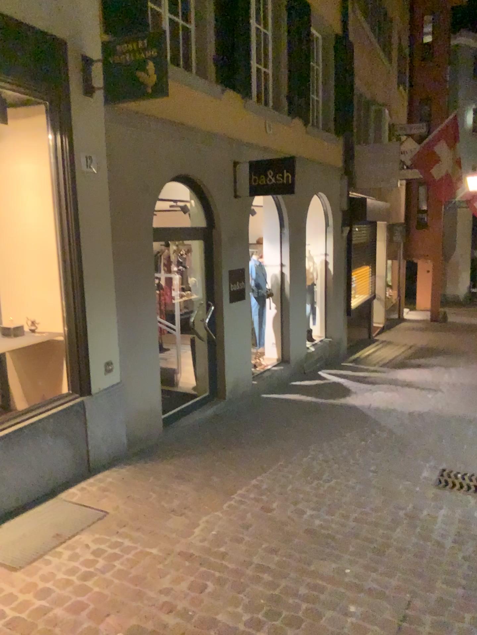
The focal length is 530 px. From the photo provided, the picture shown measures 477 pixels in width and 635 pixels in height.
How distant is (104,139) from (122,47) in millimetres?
709

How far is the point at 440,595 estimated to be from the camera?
2721 millimetres

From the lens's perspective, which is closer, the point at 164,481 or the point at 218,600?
the point at 218,600

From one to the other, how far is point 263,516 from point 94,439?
1.59m

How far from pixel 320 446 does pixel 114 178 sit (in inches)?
120

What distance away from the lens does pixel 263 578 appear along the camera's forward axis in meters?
2.83

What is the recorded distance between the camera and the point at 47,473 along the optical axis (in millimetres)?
3891

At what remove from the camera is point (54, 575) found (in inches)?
111

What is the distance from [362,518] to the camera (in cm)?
356

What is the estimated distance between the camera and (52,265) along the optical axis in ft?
13.7

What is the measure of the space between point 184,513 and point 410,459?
2.20m

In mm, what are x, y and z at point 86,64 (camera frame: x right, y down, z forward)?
(-1158, -1897, 4059)

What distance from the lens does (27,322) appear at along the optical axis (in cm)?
429

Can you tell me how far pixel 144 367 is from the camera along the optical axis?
192 inches

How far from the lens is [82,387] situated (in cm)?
428

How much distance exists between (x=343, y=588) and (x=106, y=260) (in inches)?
117

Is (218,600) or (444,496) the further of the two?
(444,496)

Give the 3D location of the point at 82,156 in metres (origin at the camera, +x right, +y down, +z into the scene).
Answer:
(-1.21, -1.20, 4.11)

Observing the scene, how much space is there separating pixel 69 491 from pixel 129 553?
1046mm

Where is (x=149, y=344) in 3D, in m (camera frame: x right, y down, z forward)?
(-0.82, 0.32, 4.91)
